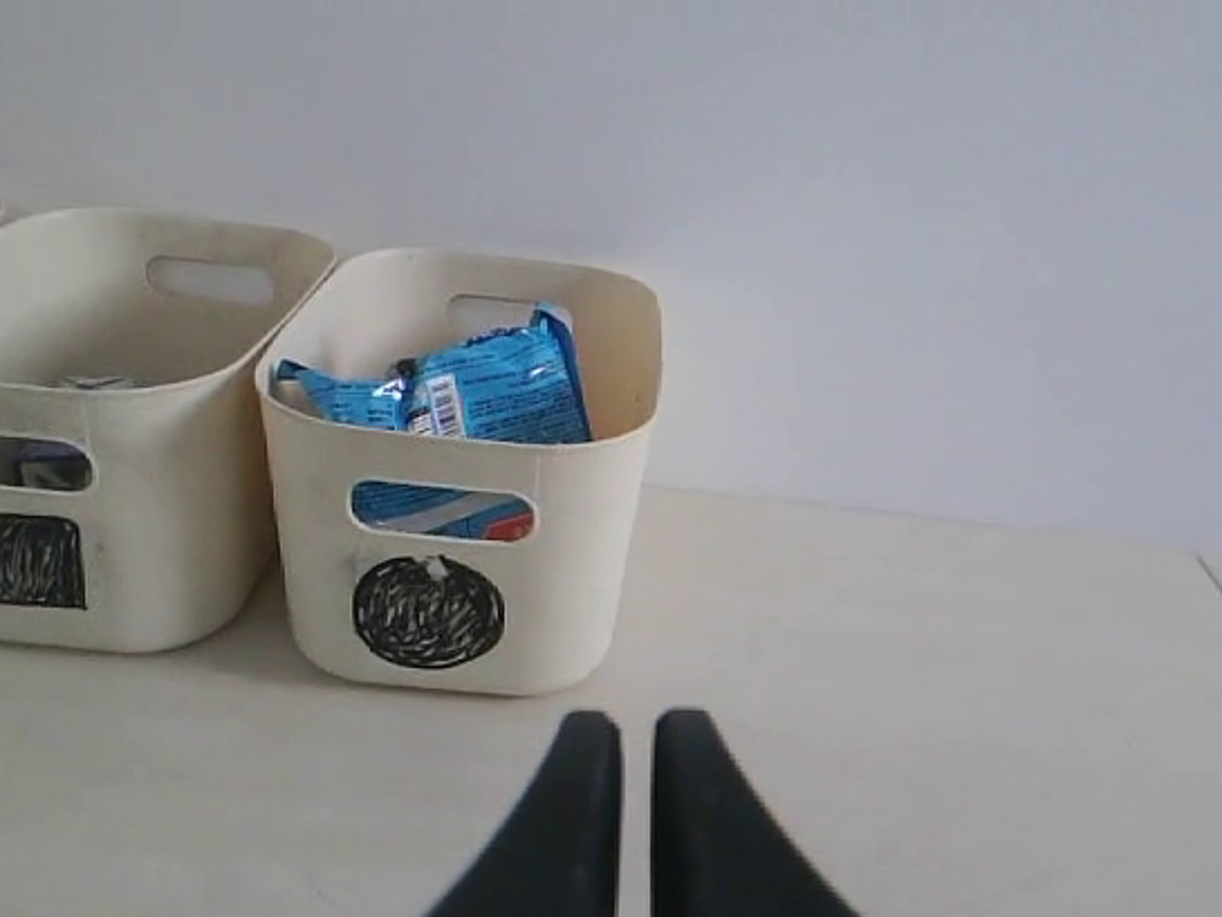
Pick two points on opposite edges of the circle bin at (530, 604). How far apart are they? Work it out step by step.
Physical size ≈ 15.7 cm
Edges: (269, 454), (640, 488)
Size in the image = sqrt((640 - 269)^2 + (488 - 454)^2) = 373 px
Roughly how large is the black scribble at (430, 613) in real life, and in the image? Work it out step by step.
Physical size ≈ 6.7 cm
Edges: (353, 613), (503, 613)
Size in the image = 503 - 353 = 150 px
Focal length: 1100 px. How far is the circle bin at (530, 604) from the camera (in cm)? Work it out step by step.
Distance from the camera = focal length * physical size / size in the image = 1100 * 15.7 / 373 = 46.3 cm
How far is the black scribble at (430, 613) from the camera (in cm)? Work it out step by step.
Distance from the camera = focal length * physical size / size in the image = 1100 * 6.7 / 150 = 49.1 cm
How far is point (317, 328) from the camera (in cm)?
56.8
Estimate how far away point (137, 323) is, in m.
0.676
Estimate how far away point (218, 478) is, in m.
0.498
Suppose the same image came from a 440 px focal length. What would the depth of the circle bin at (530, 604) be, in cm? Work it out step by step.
Distance from the camera = focal length * physical size / size in the image = 440 * 15.7 / 373 = 18.5 cm
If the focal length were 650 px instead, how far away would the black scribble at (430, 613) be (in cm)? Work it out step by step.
Distance from the camera = focal length * physical size / size in the image = 650 * 6.7 / 150 = 29.0 cm
